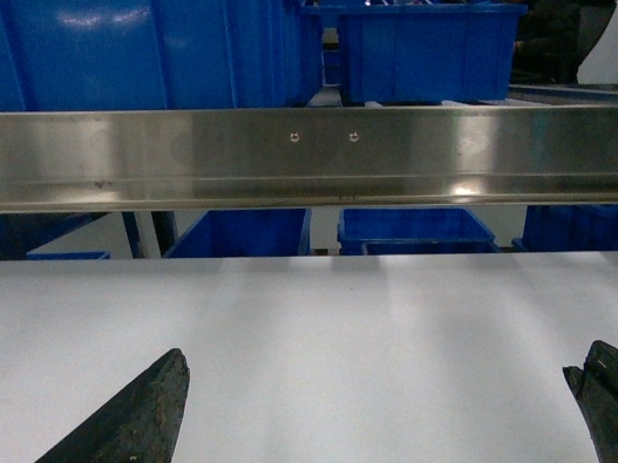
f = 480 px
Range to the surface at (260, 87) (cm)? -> About 46.4 centimeters
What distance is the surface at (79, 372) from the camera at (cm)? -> About 41.3 centimeters
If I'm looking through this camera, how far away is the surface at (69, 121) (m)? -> About 0.465 meters
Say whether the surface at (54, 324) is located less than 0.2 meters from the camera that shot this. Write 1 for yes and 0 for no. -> 0
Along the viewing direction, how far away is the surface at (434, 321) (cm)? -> About 45.0 centimeters
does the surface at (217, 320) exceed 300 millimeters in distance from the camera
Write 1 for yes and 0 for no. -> 1
